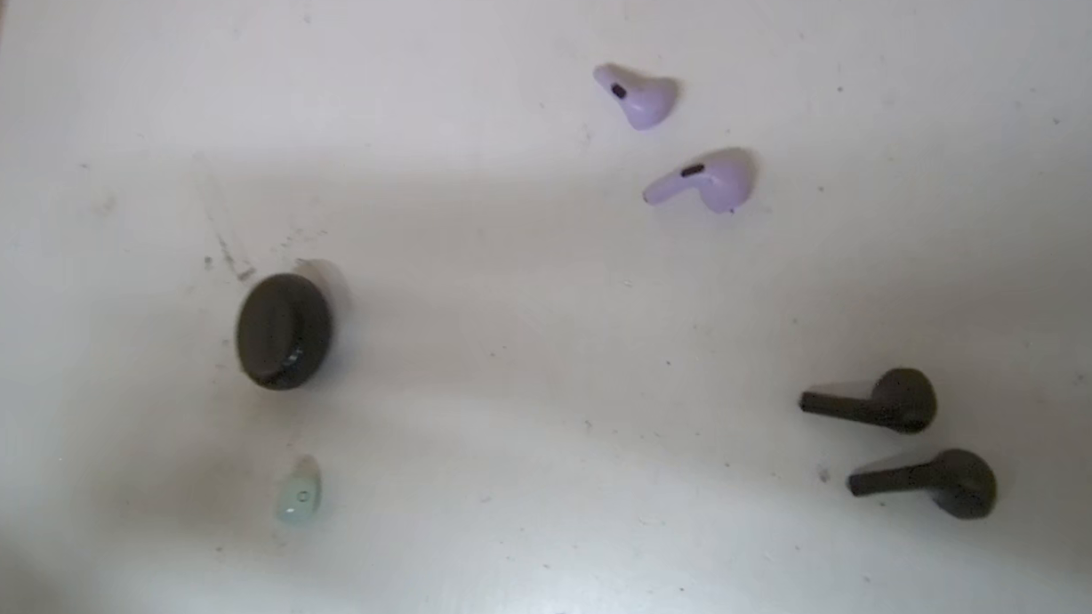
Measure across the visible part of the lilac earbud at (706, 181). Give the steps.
Actual size ≈ 3.0 cm
Opposite edges: (655, 181), (753, 181)
Size in the image = 753 − 655 = 98 px
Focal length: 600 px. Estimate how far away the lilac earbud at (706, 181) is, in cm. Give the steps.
Depth = focal length × actual size ÷ size in the image = 600 × 3.0 ÷ 98 = 18.4 cm
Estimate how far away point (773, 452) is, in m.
0.181
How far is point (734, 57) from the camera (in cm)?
20.2
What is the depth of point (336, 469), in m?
0.260
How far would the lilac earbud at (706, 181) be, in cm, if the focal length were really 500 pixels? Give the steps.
Depth = focal length × actual size ÷ size in the image = 500 × 3.0 ÷ 98 = 15.3 cm
